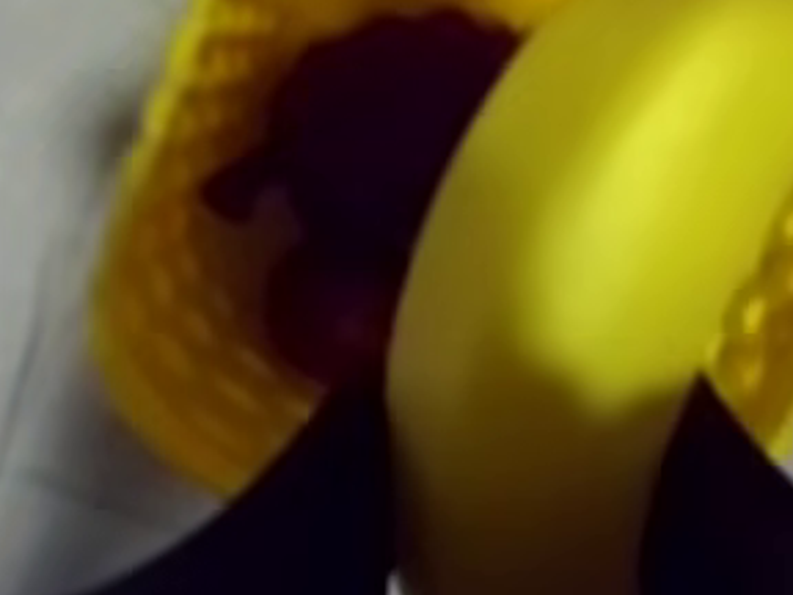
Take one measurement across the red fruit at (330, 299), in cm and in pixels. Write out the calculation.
True span ~ 3.5 cm
Edge pixels: (313, 375), (341, 254)
Span in the image = sqrt((341 - 313)**2 + (375 - 254)**2) = 124 px
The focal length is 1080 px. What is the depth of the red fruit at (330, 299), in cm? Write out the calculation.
Depth = focal length * true span / span in the image = 1080 * 3.5 / 124 = 30.5 cm
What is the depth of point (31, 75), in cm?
29.3
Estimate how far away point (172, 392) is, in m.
0.24
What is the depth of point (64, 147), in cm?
29.9
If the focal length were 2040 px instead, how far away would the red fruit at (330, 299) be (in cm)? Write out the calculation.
Depth = focal length * true span / span in the image = 2040 * 3.5 / 124 = 57.6 cm
